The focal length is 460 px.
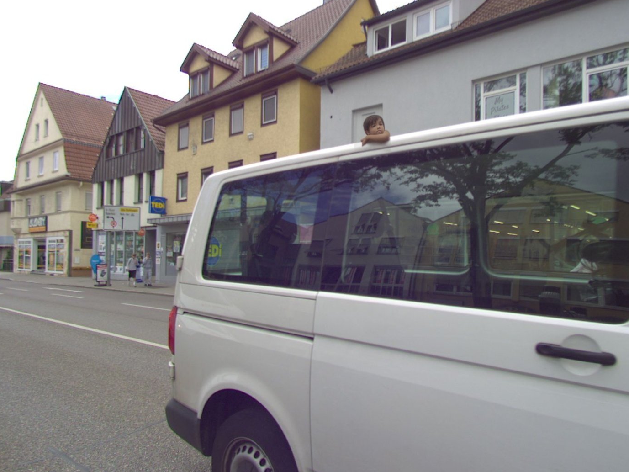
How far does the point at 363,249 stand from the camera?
184 cm

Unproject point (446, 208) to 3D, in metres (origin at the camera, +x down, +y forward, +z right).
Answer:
(-0.09, 1.51, 0.44)

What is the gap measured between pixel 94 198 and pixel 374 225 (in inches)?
1300

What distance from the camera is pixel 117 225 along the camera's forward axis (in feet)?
76.2

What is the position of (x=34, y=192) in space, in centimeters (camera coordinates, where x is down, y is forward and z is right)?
(-351, 3810, -2315)

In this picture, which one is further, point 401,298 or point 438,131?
point 401,298

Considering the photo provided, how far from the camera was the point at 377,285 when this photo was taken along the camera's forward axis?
3.88 meters

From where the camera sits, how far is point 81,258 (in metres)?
34.1

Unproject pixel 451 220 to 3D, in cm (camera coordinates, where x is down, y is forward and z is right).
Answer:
(-5, 163, 50)

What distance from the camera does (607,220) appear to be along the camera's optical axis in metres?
1.30

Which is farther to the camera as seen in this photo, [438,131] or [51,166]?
[51,166]

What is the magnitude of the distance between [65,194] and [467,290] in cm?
3688

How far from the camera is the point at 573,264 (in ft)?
4.37

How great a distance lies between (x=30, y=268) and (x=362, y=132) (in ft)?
146

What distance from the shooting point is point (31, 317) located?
1075cm

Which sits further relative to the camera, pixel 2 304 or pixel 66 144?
pixel 66 144

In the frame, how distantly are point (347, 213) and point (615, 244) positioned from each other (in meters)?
0.96

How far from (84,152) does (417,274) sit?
122 ft

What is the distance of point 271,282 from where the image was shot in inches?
118

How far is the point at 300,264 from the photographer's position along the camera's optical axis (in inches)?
92.2

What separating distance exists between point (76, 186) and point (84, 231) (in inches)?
128

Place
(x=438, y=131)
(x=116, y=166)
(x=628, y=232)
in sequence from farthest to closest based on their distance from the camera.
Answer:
(x=116, y=166) → (x=438, y=131) → (x=628, y=232)

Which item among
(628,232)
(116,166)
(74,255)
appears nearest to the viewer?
(628,232)
